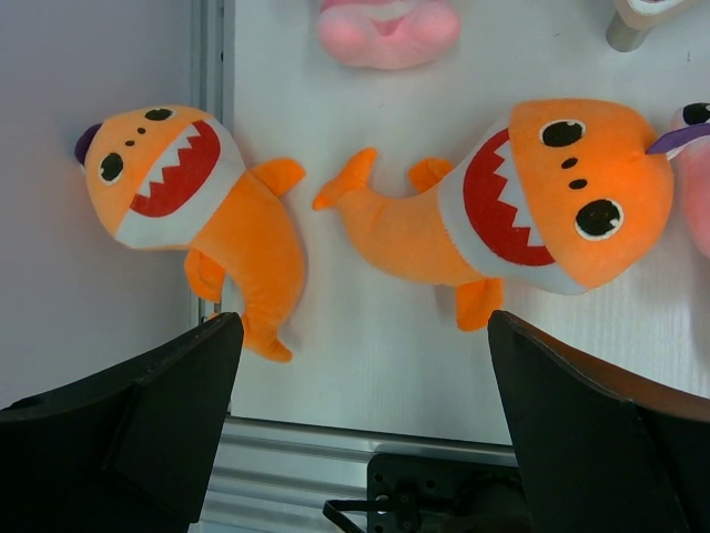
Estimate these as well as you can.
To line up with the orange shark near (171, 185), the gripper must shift left.
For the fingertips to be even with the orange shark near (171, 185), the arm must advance 6.1 inches.
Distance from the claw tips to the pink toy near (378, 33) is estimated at 9.0 inches.
